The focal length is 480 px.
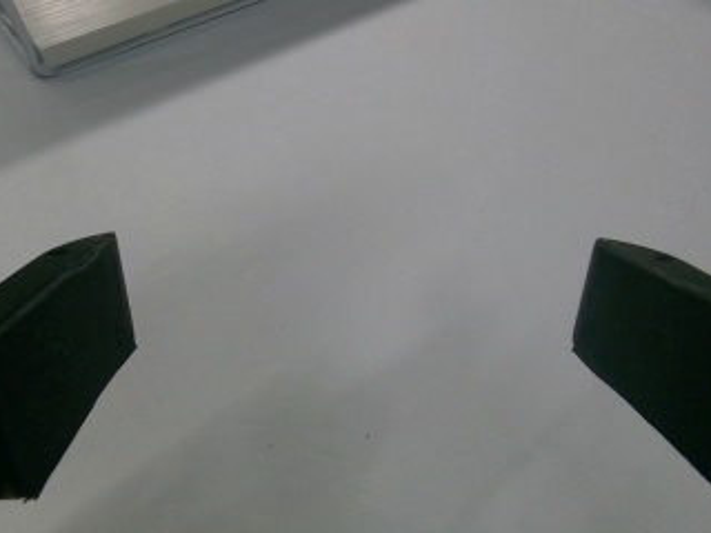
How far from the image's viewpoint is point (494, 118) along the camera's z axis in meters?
0.213

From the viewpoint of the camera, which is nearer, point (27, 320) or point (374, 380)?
point (27, 320)

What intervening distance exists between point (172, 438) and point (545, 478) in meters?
0.099

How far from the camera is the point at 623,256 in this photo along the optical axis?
3.47 inches

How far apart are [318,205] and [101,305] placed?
0.346 ft

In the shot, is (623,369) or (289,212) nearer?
(623,369)

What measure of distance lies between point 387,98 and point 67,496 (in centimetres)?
18.7

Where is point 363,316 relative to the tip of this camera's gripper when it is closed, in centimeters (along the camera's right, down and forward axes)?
(0.1, 1.4, 4.0)

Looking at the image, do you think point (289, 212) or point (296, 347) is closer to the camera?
point (296, 347)

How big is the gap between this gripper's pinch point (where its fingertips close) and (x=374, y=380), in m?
0.042

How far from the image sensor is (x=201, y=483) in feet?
0.394

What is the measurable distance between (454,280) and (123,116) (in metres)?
0.151

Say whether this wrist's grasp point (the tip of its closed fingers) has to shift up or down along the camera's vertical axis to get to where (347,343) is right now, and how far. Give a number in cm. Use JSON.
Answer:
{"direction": "down", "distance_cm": 2.1}

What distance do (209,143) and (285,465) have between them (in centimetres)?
12.8

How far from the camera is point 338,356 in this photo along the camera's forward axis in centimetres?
14.4

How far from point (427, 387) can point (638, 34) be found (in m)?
0.234

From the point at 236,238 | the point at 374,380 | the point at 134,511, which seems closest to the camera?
the point at 134,511

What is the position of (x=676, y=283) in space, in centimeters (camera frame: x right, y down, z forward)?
(5.0, 0.3, 7.8)

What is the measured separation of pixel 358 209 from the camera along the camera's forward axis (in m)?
0.177

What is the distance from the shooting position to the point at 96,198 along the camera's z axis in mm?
170

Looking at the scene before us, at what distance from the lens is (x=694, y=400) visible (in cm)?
7.5

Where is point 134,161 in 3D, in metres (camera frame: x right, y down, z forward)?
(-0.086, -0.041, 0.182)

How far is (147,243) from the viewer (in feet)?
0.527

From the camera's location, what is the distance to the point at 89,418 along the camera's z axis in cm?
12.6

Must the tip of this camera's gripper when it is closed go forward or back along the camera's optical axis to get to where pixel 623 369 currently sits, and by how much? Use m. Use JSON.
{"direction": "back", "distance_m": 0.023}

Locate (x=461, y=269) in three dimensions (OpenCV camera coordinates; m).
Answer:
(0.035, 0.001, 0.165)

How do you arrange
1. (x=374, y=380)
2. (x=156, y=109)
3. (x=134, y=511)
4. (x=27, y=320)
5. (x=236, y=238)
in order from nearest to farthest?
(x=27, y=320) < (x=134, y=511) < (x=374, y=380) < (x=236, y=238) < (x=156, y=109)
